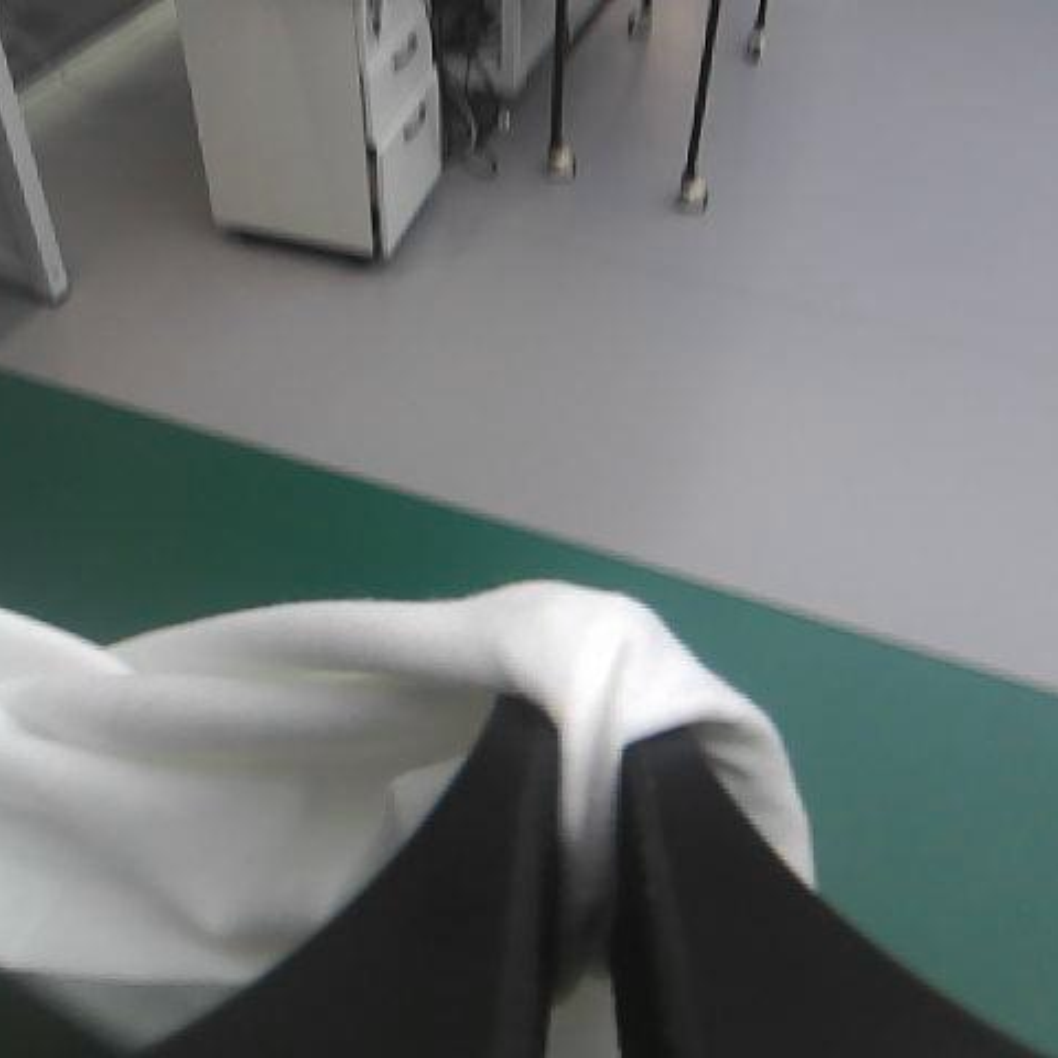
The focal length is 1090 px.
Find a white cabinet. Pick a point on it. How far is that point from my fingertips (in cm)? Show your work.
Where the fingertips would meet: pixel (585, 764), depth ≈ 12.2 cm
White cabinet: pixel (309, 111), depth ≈ 220.8 cm
Ahead = object depth − fingertip depth = 220.8 − 12.2 = 208.6 cm
Right of the fingertips ≈ -53.2 cm
Down from the fingertips ≈ -77.2 cm
Straight-line distance = √(ahead² + right² + down²) = √(208.6² + (-53.2)² + (-77.2)²) = 228.7 cm
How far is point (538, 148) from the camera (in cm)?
284.6
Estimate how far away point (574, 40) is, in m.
3.010
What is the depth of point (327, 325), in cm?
226.6
